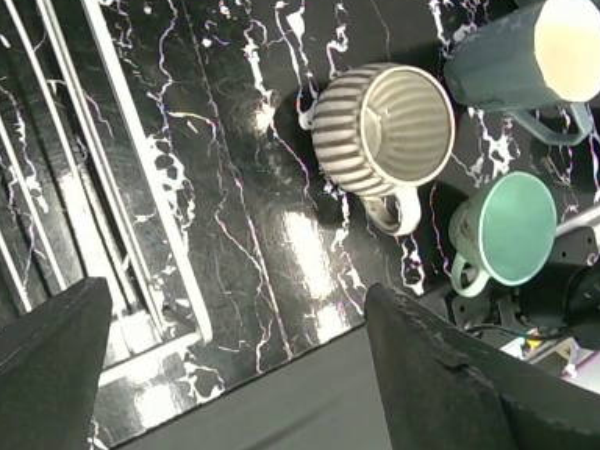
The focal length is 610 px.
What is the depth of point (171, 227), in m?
0.351
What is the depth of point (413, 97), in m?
0.464
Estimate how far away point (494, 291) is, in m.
0.563
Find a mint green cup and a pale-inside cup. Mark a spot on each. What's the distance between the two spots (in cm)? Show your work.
Mint green cup: at (502, 230), depth ~ 53.3 cm
Pale-inside cup: at (572, 33), depth ~ 45.8 cm
Offset across the image ~ 15.3 cm
Depth offset = 53.3 - 45.8 = 7.5 cm
Straight-line distance = sqrt(offset across the image**2 + depth offset**2) = sqrt(15.3**2 + 7.5**2) = 17.0 cm
